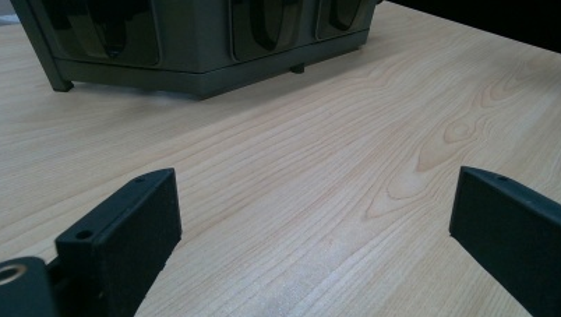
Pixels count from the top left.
> What is the depth value of the surface at x=323, y=289? Measure in cm.
15.5
> I'd like to know the distance between the surface at x=268, y=71 and the surface at x=413, y=56. Measure in cm.
23.1
> What's the distance between the surface at x=482, y=186 and the surface at x=323, y=289? Measure in cm.
10.0
> Taking the surface at x=482, y=186 as the closer one, how much farther is the surface at x=547, y=87? Measure in cm.
29.9
> hey which is further back, the surface at x=297, y=80 or the surface at x=218, y=224
surface at x=297, y=80
